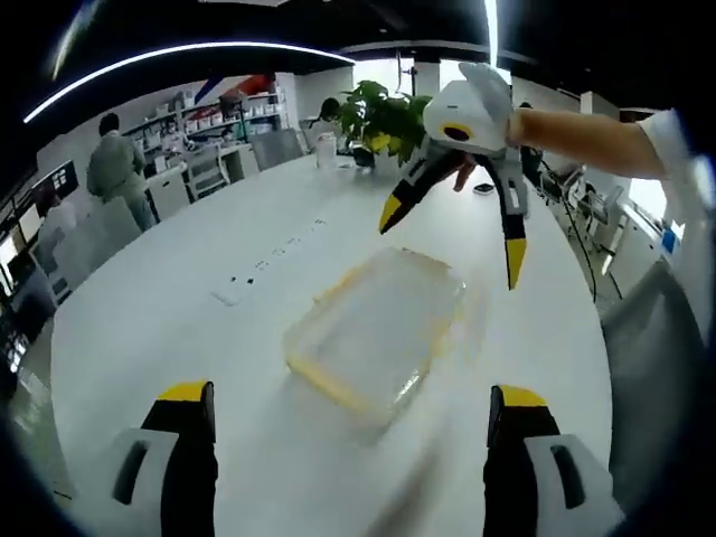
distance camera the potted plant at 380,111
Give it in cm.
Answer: 51 cm from the camera.
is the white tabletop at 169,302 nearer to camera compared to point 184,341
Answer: No
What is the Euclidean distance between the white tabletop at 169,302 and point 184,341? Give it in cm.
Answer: approx 11 cm
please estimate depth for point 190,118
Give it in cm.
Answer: Somewhere near 340 cm.
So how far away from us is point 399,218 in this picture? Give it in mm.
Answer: About 268 mm from the camera.
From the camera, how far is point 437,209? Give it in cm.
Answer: It's roughly 54 cm from the lens.
